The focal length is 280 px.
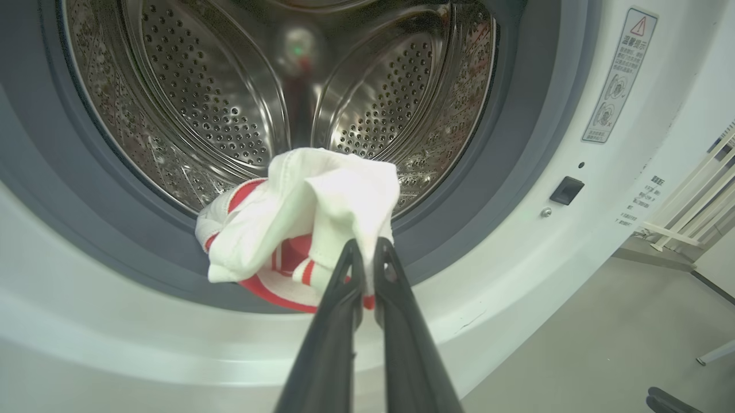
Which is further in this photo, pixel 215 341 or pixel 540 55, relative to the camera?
pixel 215 341

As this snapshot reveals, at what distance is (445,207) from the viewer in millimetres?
257

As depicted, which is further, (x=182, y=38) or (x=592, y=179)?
(x=182, y=38)

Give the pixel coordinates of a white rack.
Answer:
(688, 218)

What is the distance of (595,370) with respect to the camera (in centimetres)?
74.8

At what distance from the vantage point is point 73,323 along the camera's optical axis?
20.0 centimetres

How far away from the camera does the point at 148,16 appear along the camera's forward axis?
1.178 feet

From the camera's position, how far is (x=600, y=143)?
20.8 centimetres

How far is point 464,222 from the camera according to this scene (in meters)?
0.233

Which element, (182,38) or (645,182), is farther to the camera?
(182,38)

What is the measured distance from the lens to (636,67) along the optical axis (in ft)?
0.589

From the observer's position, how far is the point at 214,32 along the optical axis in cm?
41.5

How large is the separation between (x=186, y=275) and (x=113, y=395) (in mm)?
140

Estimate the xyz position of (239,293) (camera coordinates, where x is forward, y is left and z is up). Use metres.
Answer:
(0.226, 0.102, -0.075)

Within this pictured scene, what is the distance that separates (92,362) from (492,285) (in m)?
0.343

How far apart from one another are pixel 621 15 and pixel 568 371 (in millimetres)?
875

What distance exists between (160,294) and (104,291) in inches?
1.40

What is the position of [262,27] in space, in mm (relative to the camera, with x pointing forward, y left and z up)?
(432, 161, 269)
